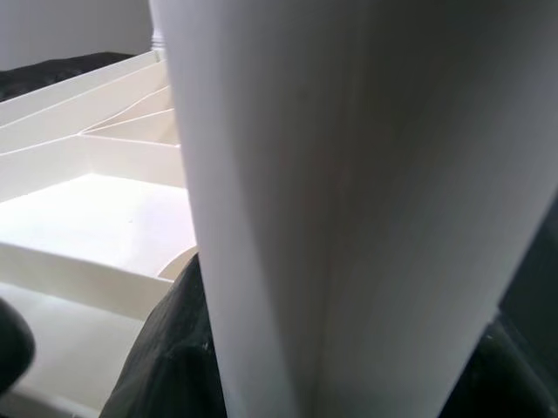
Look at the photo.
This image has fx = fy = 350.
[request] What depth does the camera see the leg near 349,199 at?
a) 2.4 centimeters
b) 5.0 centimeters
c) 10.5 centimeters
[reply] b)
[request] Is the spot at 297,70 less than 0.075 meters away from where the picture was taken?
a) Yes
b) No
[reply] a)
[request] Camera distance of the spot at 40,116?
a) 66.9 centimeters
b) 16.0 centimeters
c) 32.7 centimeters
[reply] c)
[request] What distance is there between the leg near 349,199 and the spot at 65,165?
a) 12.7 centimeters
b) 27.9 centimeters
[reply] b)
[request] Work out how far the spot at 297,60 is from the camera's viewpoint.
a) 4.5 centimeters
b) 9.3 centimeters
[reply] a)
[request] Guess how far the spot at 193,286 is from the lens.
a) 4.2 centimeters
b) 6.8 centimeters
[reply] b)
